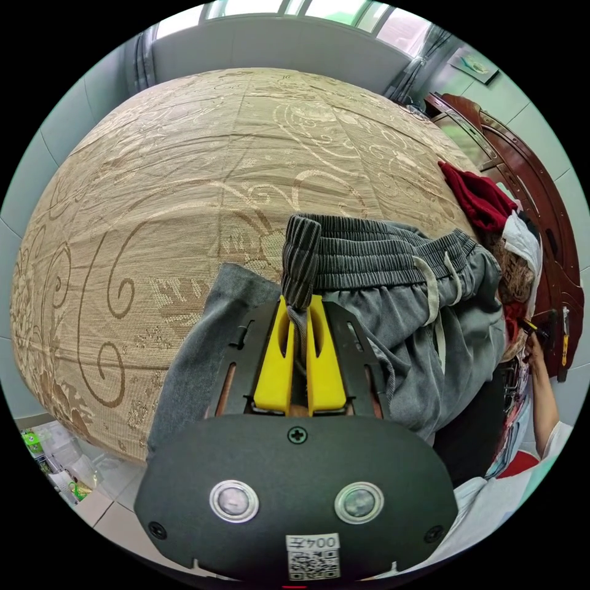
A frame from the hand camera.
From the camera, how far is the surface at (250, 201)? No need to be exact.
Answer: 21 centimeters
Is the surface at (209, 322) in front of the surface at (183, 216), as seen from the camera?
Answer: Yes
distance camera the surface at (344, 359)
No need to be exact.
Answer: 8 centimeters
Tell me the distance from the viewpoint to the surface at (283, 198). No need to be exact.
Answer: 22 centimeters
